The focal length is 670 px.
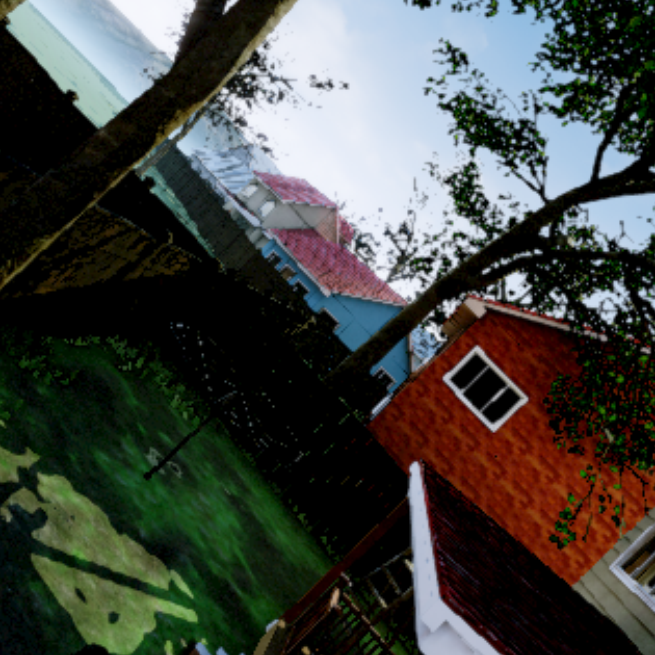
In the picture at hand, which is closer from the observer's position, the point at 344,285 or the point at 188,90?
the point at 188,90

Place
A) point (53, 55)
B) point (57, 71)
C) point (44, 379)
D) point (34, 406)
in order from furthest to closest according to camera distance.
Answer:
point (53, 55)
point (57, 71)
point (44, 379)
point (34, 406)

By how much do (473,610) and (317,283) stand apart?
125ft

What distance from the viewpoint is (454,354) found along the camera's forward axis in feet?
65.6

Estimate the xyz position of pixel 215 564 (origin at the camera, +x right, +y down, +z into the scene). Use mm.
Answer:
(-1647, 3286, 10045)

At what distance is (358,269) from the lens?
47588 millimetres

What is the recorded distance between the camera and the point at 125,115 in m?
4.94

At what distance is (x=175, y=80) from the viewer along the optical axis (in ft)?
16.2

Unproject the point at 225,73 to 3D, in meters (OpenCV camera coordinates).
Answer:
(-0.83, -2.07, 5.09)

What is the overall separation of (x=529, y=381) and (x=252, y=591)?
11.8 meters

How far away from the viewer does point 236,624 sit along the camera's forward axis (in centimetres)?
930

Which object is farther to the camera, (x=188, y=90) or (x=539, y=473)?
(x=539, y=473)

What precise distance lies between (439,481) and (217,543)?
12.1 feet

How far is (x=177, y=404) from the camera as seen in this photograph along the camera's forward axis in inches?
534

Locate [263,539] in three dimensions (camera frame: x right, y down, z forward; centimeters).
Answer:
(-119, 362, 1240)

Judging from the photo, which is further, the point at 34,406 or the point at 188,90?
the point at 34,406

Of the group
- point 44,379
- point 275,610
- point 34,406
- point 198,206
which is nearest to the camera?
point 34,406

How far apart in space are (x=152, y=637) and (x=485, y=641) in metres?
4.65

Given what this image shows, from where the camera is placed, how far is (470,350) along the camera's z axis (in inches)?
785

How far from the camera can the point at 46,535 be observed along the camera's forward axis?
7148 mm

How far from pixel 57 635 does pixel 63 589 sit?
1.85 ft

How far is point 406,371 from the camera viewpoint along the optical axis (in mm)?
47674

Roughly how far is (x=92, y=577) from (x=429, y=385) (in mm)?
13825
